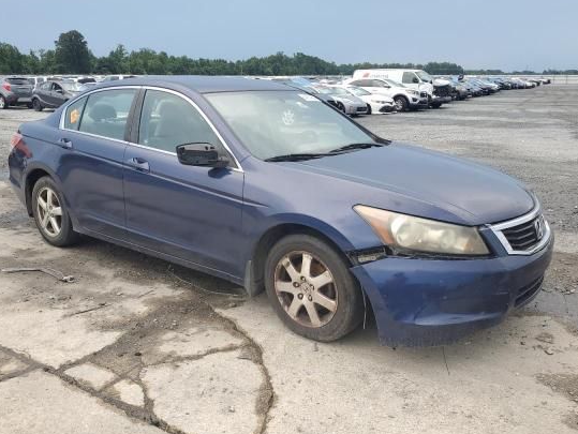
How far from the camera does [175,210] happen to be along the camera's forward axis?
4233mm

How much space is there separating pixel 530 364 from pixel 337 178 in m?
1.56

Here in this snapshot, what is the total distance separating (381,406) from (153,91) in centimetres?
293

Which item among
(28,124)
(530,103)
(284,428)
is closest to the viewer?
(284,428)

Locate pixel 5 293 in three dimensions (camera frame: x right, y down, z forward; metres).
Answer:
(-2.13, 0.57, 4.49)

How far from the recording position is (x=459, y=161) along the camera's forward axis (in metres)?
4.46

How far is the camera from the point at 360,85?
2958 cm

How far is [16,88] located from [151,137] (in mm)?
27332

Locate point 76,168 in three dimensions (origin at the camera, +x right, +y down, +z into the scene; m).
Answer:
(-1.79, -0.41, 5.02)

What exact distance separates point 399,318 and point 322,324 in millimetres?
550

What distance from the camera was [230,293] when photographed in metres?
4.53

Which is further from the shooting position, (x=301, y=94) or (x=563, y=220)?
(x=563, y=220)

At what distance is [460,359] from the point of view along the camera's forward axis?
11.6 feet

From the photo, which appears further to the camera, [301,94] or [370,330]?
[301,94]

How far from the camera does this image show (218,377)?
3.31m

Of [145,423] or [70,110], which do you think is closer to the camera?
[145,423]

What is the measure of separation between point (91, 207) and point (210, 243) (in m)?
1.45

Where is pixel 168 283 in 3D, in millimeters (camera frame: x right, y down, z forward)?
(-948, 525, 4713)

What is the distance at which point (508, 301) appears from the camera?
332cm

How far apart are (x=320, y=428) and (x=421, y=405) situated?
57 cm

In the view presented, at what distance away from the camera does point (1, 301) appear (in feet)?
14.2

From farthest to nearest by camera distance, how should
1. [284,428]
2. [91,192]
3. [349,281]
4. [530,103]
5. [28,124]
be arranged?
[530,103] → [28,124] → [91,192] → [349,281] → [284,428]

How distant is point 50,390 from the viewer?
3161mm
